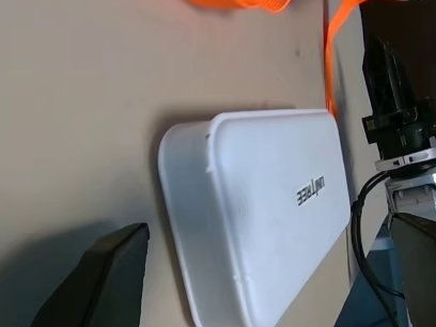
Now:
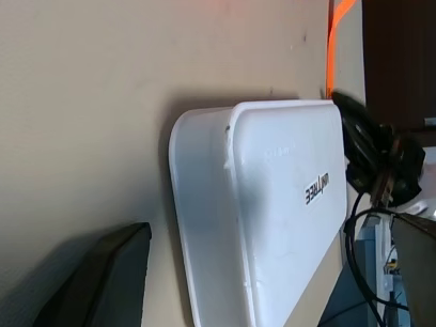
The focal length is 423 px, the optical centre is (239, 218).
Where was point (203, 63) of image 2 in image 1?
[189, 80]
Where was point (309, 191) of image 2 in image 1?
[301, 193]
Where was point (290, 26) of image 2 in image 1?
[279, 42]
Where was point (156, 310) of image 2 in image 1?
[156, 307]
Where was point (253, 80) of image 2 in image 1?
[243, 94]
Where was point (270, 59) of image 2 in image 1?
[260, 73]
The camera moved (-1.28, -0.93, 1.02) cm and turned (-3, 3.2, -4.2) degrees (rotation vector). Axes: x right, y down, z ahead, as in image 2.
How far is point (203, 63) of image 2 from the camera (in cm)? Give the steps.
In image 1: (189, 80)
Lens distortion: small
Without the rotation = (189, 80) rotated by (3, -3.2, 4.2) degrees = (175, 50)
Parallax in x = 175 − 203 = -28 px
Pixels from centre = 175 − 239 = -64 px
Depth = (focal length × move right − pixels from centre × move ahead) ÷ parallax = (423 × (-1.28) − (-64) × 1.02) ÷ (-28) = (-541.44 − (-65.28)) ÷ (-28) = -476.16 ÷ (-28) = 17.0 cm
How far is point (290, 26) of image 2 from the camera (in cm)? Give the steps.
In image 1: (279, 42)
Lens distortion: small
Without the rotation = (279, 42) rotated by (3, -3.2, 4.2) degrees = (270, 19)
Parallax in x = 270 − 290 = -20 px
Pixels from centre = 270 − 239 = 31 px
Depth = (focal length × move right − pixels from centre × move ahead) ÷ parallax = (423 × (-1.28) − 31 × 1.02) ÷ (-20) = (-541.44 − 31.62) ÷ (-20) = -573.06 ÷ (-20) = 28.7 cm
